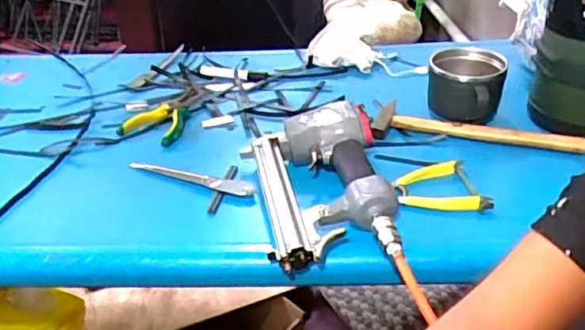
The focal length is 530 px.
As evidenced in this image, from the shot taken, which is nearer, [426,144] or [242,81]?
[426,144]

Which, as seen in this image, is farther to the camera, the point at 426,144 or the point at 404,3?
the point at 404,3

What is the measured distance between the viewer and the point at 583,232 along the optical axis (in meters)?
0.31

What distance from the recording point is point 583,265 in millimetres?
296

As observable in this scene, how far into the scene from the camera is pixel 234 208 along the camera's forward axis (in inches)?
25.01

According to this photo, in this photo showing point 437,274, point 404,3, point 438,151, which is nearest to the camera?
point 437,274

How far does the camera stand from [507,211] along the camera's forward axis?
59.2 cm

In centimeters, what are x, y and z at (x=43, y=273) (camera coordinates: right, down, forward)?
(-25.9, 11.3, 55.5)

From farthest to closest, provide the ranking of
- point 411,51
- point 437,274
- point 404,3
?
point 404,3 → point 411,51 → point 437,274

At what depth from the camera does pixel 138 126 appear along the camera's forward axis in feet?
2.62

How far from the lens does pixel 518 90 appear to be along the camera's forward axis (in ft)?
3.07

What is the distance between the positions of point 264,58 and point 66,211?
530 mm

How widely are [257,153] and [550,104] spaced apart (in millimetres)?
408

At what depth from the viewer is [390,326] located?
93.8cm

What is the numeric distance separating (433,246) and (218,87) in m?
0.50

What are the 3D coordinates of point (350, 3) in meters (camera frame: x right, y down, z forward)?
(0.215, -0.594, 1.958)

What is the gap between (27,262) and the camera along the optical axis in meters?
0.56

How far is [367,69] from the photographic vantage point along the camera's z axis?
94.2cm

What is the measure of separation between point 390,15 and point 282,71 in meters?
1.17

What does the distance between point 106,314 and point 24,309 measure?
140mm

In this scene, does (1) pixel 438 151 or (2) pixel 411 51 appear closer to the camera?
(1) pixel 438 151

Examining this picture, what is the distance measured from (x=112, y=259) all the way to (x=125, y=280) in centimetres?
2.6

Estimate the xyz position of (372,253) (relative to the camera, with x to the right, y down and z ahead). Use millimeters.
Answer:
(82, 91, 550)
